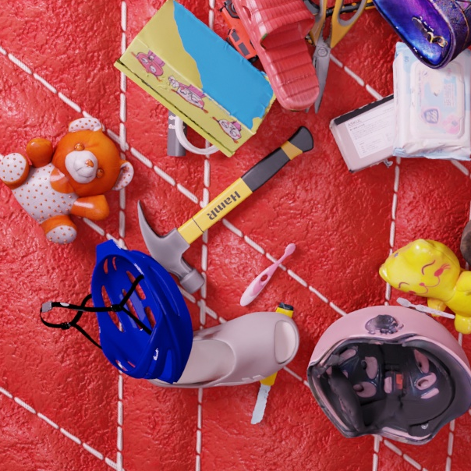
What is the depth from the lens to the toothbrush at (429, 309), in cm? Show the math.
Edge pixels: (396, 300), (454, 318)
True size parallel to the image plane ≈ 9.5 cm
Size in pixels = √((454 - 396)² + (318 - 300)²) = 61 px
Focal length ≈ 720 px
Depth = focal length × true size / size in pixels = 720 × 9.5 / 61 = 112.1 cm
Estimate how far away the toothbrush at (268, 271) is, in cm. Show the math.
Edge pixels: (291, 243), (240, 305)
True size parallel to the image plane ≈ 13.2 cm
Size in pixels = √((291 - 240)² + (305 - 243)²) = 80 px
Depth = focal length × true size / size in pixels = 720 × 13.2 / 80 = 118.8 cm
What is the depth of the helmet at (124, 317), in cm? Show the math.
Edge pixels: (47, 302), (177, 381)
True size parallel to the image plane ≈ 22.8 cm
Size in pixels = √((177 - 47)² + (381 - 302)²) = 152 px
Depth = focal length × true size / size in pixels = 720 × 22.8 / 152 = 108.0 cm
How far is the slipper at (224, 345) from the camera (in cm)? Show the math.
Edge pixels: (149, 382), (298, 332)
True size parallel to the image plane ≈ 25.4 cm
Size in pixels = √((298 - 149)² + (382 - 332)²) = 157 px
Depth = focal length × true size / size in pixels = 720 × 25.4 / 157 = 116.5 cm
